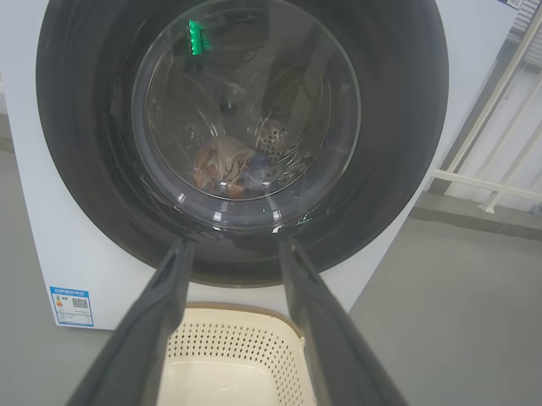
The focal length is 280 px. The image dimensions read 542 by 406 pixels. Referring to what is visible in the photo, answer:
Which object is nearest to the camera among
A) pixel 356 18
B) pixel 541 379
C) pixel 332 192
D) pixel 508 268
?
pixel 356 18

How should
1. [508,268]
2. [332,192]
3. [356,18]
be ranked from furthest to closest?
[508,268], [332,192], [356,18]

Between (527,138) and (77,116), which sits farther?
(527,138)

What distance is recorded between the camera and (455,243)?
1.23 m

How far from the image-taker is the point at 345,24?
28.0 cm

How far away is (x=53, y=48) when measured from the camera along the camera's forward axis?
0.23 m

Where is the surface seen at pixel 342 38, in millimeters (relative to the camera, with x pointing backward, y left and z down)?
(-291, -76, -174)

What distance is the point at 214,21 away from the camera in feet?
0.96

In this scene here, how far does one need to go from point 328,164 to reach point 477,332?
0.76 m

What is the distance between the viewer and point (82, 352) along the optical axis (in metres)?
0.48

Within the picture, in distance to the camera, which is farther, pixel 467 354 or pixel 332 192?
pixel 467 354

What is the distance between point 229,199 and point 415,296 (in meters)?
0.70

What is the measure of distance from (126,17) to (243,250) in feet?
1.02

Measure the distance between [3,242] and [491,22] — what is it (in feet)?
3.37

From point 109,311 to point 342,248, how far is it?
1.407 feet

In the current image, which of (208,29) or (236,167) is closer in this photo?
(208,29)

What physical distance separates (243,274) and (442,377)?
56.9 centimetres

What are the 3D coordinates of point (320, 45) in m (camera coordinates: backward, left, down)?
(-0.312, -0.057, -0.178)

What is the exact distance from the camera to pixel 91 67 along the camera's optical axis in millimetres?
264

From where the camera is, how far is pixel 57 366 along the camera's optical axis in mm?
450

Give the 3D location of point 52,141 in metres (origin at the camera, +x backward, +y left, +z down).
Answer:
(-0.286, 0.249, -0.070)

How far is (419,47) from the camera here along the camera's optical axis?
0.29m

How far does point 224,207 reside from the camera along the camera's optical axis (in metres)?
0.45
